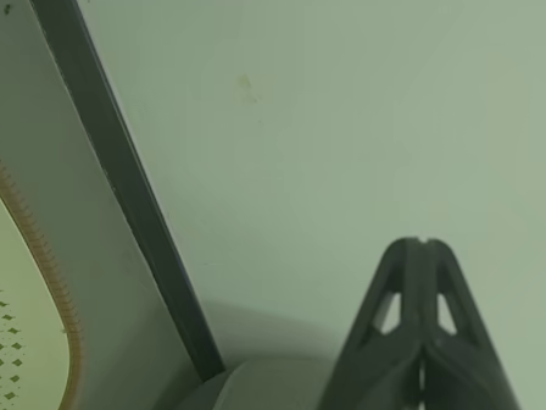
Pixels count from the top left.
So how far away from us is point <425, 217> in this picture? Tell me briefly. Its depth is about 0.683 metres.
How far is point <301, 101> from point <425, 217>? Tell me briefly. Just about 0.196 metres.
I need to know which of point <382, 87> and point <90, 338> is farther from the camera. Tell me briefly. Point <90, 338>, it's more distant.
What is the depth value of point <85, 50>? Tell me briefly. Depth: 0.708 metres.
Judging from the image, how far is point <334, 100> from point <85, 50>? Tell me briefly. They're about 0.277 metres apart.
